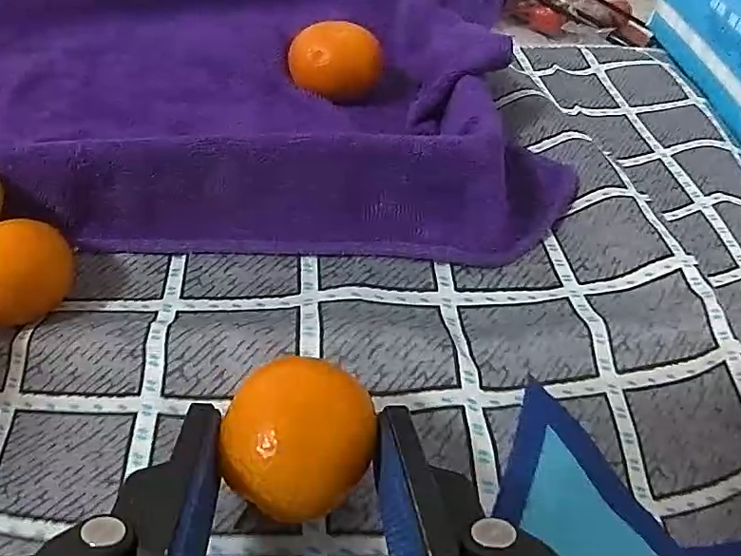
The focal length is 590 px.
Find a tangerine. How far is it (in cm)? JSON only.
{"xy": [296, 438], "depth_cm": 10.1}
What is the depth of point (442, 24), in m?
0.237
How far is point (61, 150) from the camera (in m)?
0.169
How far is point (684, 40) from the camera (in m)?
0.267
